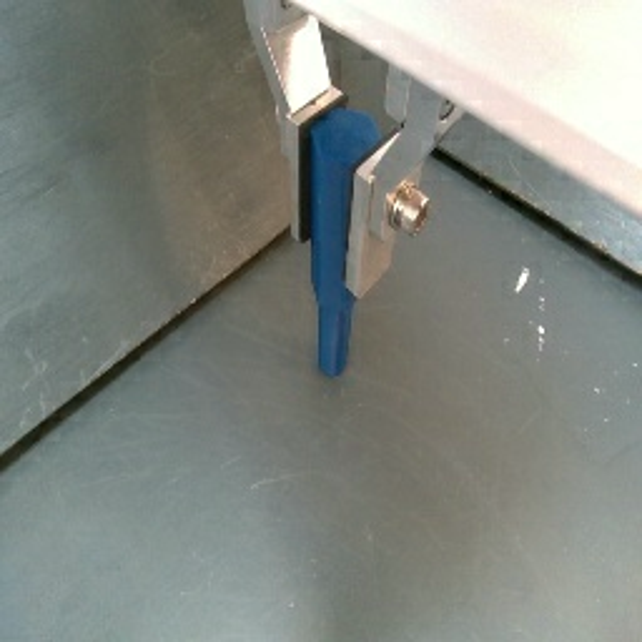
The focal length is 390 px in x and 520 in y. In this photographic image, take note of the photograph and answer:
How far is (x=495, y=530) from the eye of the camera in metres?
0.159

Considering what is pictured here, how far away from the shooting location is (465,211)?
10.09 inches

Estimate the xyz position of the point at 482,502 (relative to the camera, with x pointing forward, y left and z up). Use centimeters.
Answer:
(16.5, -7.2, -5.7)

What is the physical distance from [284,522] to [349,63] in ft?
0.707

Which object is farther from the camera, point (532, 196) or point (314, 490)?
point (532, 196)

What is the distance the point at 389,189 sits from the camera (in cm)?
10.7

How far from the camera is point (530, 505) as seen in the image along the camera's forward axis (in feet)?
0.536

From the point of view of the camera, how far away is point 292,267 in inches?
9.36

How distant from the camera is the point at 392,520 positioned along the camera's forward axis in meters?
0.163

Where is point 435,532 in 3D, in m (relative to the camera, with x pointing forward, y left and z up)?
(0.160, -0.050, -0.064)

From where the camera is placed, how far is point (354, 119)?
12.7 cm

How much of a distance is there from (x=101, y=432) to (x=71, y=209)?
0.082 m

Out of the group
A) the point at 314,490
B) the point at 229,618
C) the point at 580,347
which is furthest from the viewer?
the point at 580,347

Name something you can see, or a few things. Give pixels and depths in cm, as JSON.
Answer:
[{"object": "grey floor", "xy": [477, 477], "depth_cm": 17.0}]

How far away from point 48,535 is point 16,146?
0.428 ft

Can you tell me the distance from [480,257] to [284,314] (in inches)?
4.74

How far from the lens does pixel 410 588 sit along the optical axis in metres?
0.150

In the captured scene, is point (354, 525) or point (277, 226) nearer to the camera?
point (354, 525)
